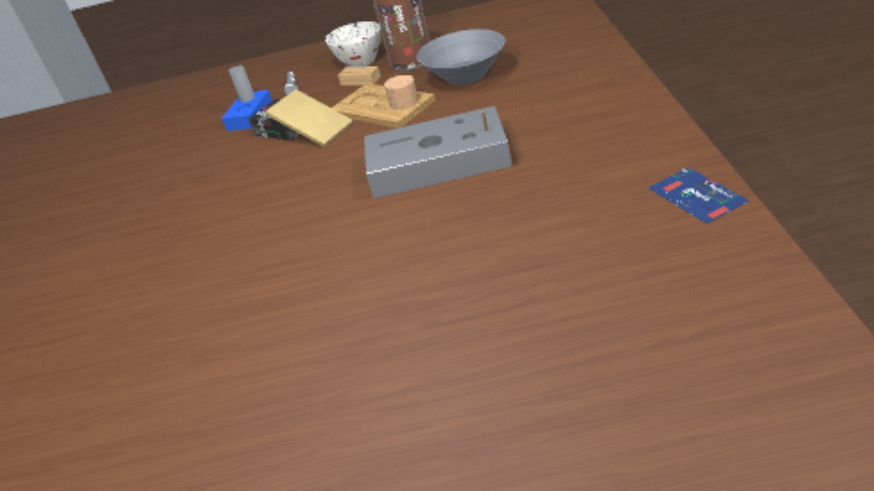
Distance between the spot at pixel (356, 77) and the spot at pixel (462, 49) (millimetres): 161
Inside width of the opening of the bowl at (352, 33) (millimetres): 81
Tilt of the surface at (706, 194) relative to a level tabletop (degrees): 0
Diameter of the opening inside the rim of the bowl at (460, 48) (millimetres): 121
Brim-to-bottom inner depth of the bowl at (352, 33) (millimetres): 40
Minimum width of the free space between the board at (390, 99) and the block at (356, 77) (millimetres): 14
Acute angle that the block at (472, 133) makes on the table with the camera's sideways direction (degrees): 6
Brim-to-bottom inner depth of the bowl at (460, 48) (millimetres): 34
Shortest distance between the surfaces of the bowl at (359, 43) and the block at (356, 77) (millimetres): 19
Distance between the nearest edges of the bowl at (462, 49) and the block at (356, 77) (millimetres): 82
